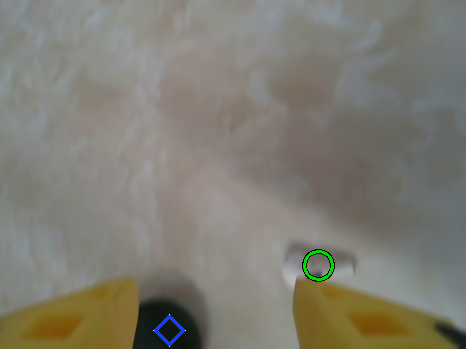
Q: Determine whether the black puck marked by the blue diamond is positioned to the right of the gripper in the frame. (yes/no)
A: No.
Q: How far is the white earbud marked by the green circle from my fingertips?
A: 7.9cm.
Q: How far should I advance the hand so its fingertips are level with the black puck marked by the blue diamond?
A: 3.7cm.
